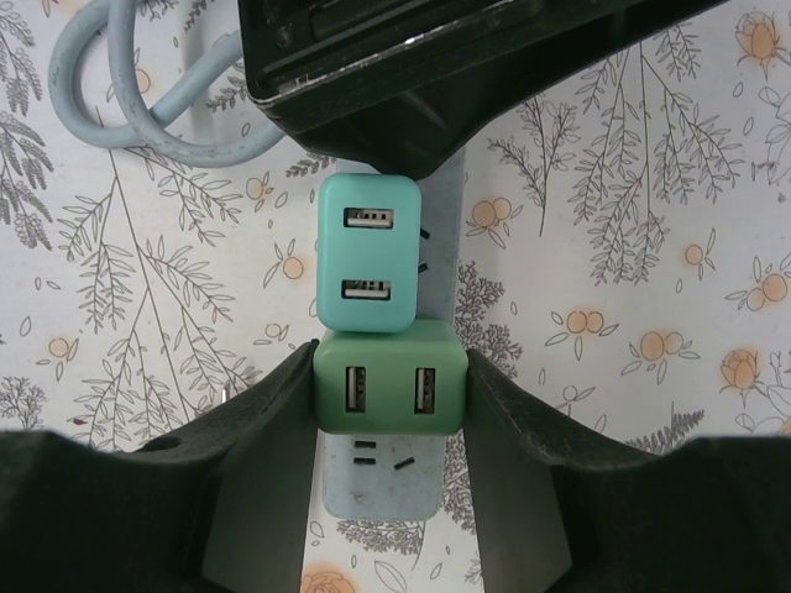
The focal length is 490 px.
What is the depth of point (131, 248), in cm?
18.7
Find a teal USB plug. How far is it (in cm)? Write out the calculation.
Pixel: (368, 213)
Opposite edges: (366, 331), (371, 174)
Apparent size = √((371 - 366)² + (331 - 174)²) = 157 px
Real size ≈ 3.9 cm
Distance = focal length · real size / apparent size = 490 · 3.9 / 157 = 12.2 cm
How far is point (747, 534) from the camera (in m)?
0.032
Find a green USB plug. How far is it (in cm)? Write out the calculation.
Pixel: (383, 383)
Opposite edges: (314, 377), (465, 377)
Apparent size = 465 - 314 = 151 px
Real size ≈ 3.8 cm
Distance = focal length · real size / apparent size = 490 · 3.8 / 151 = 12.3 cm
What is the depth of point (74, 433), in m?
0.195
